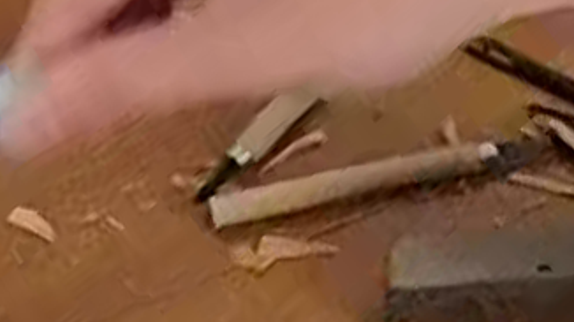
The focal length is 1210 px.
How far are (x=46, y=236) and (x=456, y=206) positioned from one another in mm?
147

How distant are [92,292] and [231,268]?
4.8 cm

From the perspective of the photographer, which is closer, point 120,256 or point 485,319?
point 485,319

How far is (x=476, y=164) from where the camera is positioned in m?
0.440

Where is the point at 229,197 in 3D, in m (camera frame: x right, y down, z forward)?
(-0.021, 0.013, 0.438)

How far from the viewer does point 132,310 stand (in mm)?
413

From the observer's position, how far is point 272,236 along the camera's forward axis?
427 millimetres

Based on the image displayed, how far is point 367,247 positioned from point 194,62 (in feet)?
0.538

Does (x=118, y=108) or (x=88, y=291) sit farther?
(x=88, y=291)

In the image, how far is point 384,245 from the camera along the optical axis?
1.371 feet

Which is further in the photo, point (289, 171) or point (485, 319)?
point (289, 171)

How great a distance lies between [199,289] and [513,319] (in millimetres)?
107

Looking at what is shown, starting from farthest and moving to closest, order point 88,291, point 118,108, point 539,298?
point 88,291, point 539,298, point 118,108

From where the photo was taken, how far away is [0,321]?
1.358 ft

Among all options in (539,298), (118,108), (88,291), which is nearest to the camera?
(118,108)

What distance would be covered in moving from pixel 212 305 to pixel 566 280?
0.388 feet

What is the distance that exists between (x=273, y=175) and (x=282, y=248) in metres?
0.041

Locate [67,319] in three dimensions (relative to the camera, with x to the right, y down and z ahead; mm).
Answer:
(-74, 54, 413)

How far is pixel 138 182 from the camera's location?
17.69 inches

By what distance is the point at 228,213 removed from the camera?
1.424ft

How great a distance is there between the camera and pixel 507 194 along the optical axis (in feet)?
1.417

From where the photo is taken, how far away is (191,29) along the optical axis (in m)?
0.269

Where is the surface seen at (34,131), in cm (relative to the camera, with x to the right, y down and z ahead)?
(-5.7, -0.7, 27.4)
